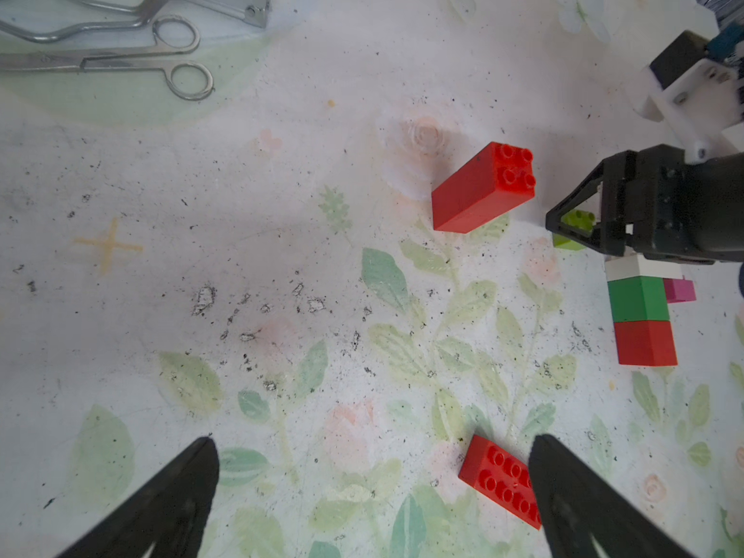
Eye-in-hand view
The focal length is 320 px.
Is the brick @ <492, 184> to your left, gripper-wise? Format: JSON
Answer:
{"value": false}
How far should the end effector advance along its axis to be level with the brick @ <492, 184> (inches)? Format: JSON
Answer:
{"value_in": 5.6}
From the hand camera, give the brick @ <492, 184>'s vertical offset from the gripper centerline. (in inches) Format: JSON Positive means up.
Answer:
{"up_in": 1.7}
